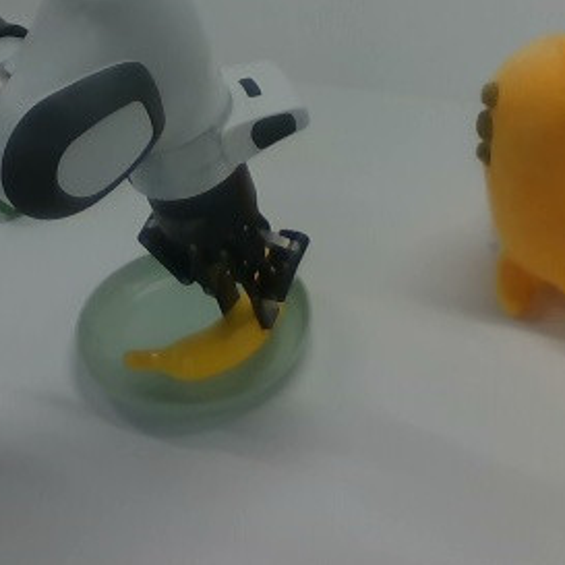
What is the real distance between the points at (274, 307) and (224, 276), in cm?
4.6
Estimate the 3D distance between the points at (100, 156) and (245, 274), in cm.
22.0
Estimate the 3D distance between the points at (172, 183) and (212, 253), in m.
0.117
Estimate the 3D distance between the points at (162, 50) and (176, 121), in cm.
5.7
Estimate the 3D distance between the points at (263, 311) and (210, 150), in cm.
19.3
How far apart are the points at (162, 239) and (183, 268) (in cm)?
3.0
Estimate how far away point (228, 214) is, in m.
0.863
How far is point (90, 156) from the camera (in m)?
0.735
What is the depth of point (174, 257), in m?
0.957
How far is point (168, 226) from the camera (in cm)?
87.6
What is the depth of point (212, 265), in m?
0.944
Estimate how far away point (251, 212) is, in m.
0.881
